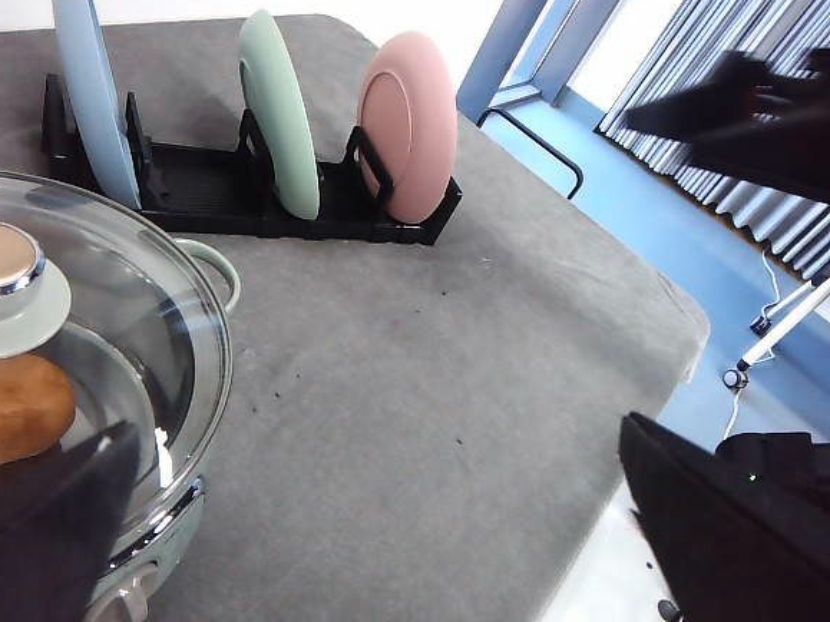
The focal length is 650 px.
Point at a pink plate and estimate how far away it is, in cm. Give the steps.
Position in the image: (403, 142)
Opposite edges: (402, 33), (414, 222)
Span in pixels = √((414 - 402)² + (222 - 33)²) = 189 px
Physical span ≈ 19.4 cm
Distance = focal length · physical span / span in pixels = 650 · 19.4 / 189 = 66.7 cm
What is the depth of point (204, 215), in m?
0.618
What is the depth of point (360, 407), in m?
0.556
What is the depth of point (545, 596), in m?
0.497
